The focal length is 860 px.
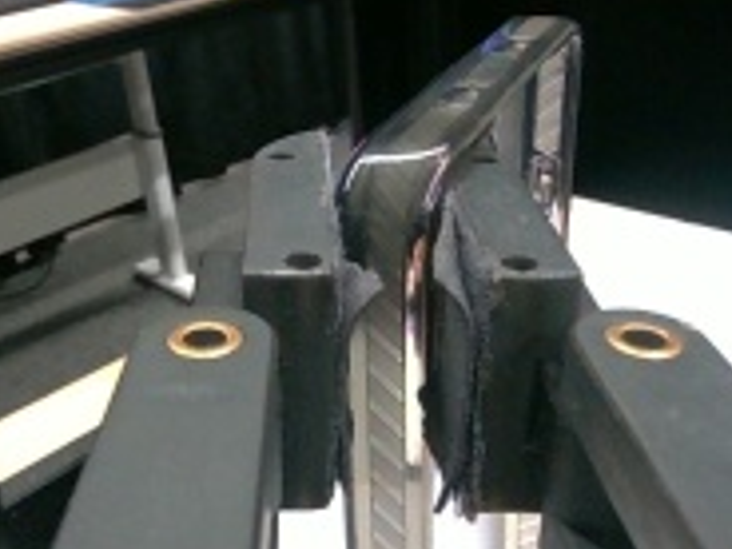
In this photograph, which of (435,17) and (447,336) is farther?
(435,17)

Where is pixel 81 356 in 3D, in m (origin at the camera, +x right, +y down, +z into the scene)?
(-0.609, 0.173, 1.813)

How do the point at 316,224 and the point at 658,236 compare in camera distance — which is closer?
the point at 316,224

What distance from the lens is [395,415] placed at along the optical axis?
0.335 ft

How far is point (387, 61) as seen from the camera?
5.335 feet

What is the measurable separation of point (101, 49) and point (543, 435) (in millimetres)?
1230

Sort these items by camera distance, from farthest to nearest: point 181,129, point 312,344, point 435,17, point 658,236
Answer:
1. point 181,129
2. point 435,17
3. point 658,236
4. point 312,344

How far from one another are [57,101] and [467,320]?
2215mm

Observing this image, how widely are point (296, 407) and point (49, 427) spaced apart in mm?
471

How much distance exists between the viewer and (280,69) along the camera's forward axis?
2.67 m

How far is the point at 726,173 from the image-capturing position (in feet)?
4.24

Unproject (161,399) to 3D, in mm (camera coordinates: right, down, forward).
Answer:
(-17, 10, 70)

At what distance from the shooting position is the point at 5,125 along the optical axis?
2039 millimetres

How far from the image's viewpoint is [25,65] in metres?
1.13

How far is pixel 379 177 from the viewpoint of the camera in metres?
0.10

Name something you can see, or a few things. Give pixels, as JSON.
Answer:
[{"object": "box", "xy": [483, 113]}]

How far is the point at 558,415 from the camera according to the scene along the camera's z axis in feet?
0.28

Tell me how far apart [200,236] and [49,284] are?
1.330 ft
